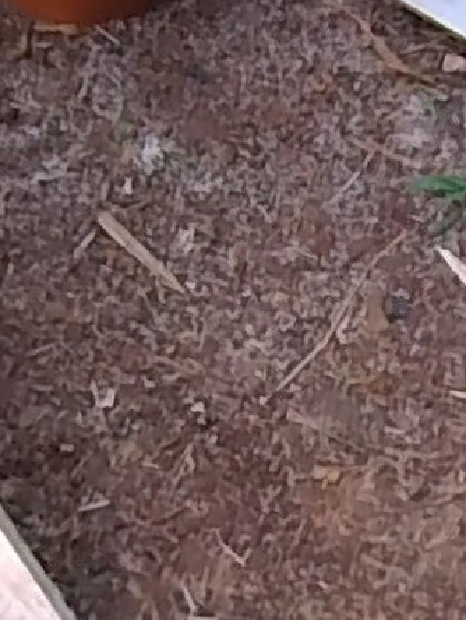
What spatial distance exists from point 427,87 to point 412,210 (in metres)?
0.112

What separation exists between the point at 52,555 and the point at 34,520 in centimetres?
2.3

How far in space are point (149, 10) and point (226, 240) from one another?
22.5 centimetres

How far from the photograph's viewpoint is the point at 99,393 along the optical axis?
0.613 metres

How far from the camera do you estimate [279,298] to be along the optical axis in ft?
2.131

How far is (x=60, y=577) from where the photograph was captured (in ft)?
1.808

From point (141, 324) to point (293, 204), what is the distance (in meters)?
0.137

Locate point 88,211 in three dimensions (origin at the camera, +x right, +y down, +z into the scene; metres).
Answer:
(-0.098, -0.067, 0.680)

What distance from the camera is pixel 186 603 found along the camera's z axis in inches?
21.46

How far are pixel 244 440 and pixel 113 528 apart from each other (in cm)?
9.1

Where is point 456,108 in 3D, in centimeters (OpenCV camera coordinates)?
(16.7, -15.1, 73.4)

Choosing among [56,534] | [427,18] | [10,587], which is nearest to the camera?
[10,587]

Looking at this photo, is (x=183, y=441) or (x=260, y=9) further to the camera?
(x=260, y=9)

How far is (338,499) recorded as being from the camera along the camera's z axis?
58.3 cm

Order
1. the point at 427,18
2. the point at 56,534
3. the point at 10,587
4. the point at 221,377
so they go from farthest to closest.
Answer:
the point at 427,18 > the point at 221,377 > the point at 56,534 > the point at 10,587

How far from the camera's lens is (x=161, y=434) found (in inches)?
23.59

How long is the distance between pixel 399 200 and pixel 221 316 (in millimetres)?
159

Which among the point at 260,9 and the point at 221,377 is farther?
the point at 260,9

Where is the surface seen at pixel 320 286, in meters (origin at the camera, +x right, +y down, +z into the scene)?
(0.057, -0.015, 0.654)

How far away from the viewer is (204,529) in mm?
567

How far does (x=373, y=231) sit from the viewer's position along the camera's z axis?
67.9cm

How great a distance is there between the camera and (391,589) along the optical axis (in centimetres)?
55.5

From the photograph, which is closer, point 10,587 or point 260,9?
point 10,587
